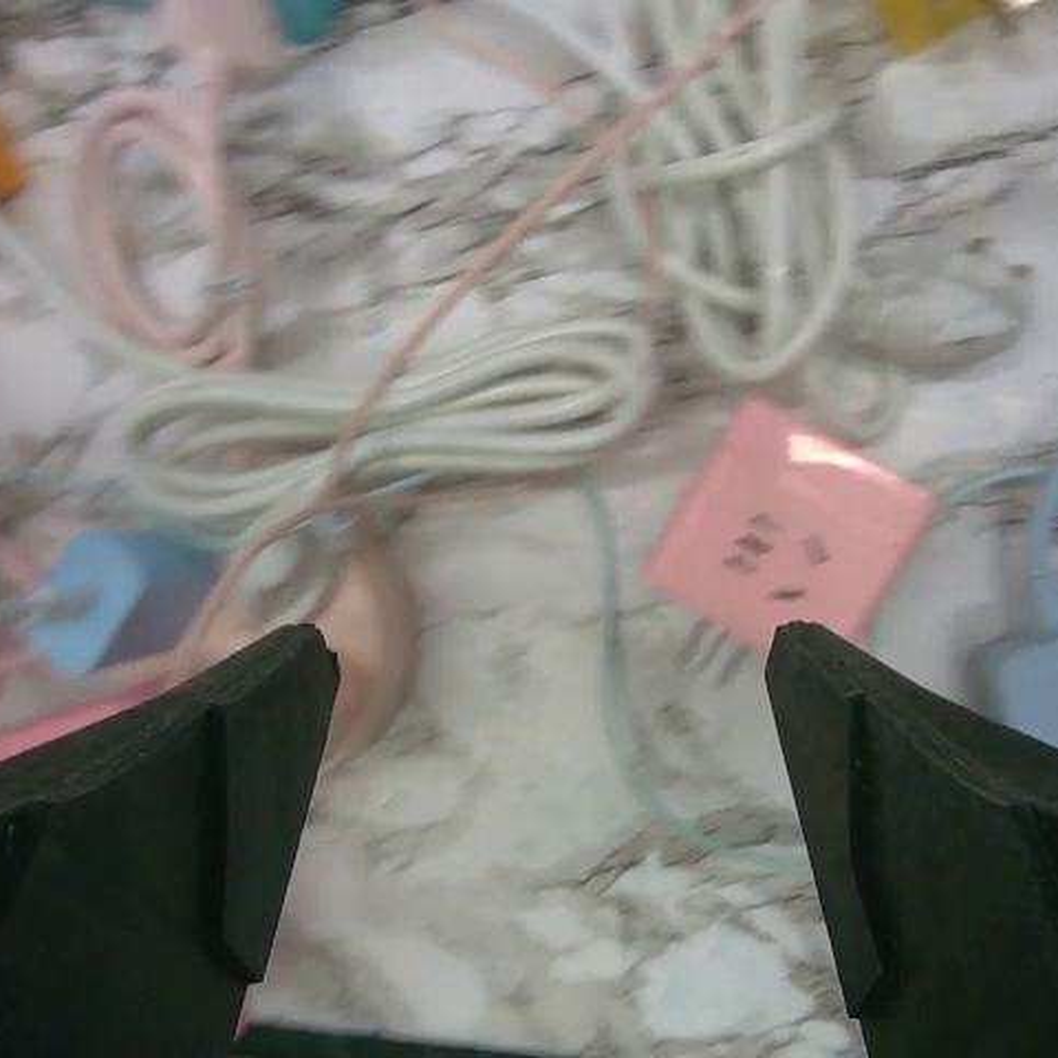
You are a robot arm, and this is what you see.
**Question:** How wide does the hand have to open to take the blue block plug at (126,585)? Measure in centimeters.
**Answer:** Just about 4.1 cm.

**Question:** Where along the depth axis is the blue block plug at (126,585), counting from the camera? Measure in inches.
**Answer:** It's about 9.9 in away.

